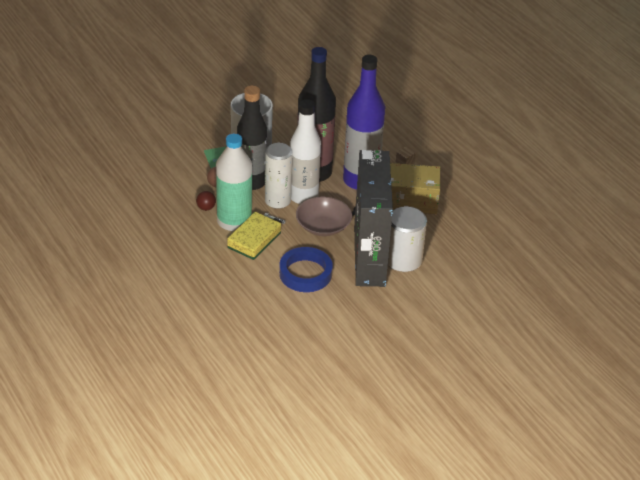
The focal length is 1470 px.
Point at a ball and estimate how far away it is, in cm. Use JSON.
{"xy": [205, 200], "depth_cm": 294.0}
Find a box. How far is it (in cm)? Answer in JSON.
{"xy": [372, 218], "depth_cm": 270.5}
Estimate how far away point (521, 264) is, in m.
2.88
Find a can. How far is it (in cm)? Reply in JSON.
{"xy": [278, 175], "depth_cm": 291.7}
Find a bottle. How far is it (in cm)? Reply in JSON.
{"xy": [254, 135], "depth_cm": 292.8}
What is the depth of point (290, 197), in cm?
298.1
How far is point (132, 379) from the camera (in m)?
2.62
